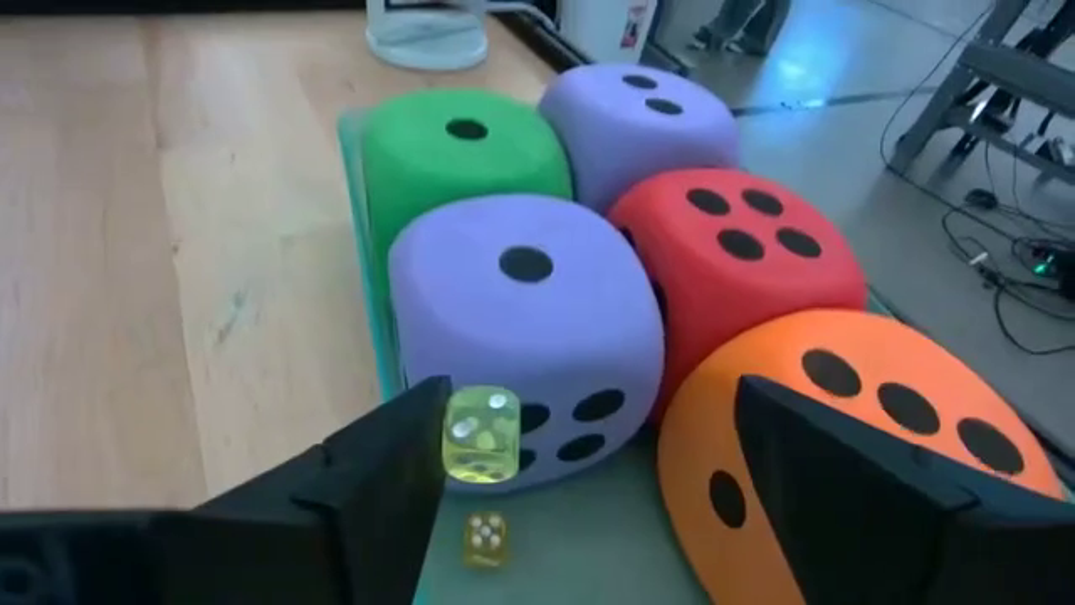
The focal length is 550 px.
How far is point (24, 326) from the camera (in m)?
0.22
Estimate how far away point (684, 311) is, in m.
0.18
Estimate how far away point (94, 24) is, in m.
0.41
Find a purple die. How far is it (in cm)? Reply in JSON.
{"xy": [528, 316], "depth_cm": 15.7}
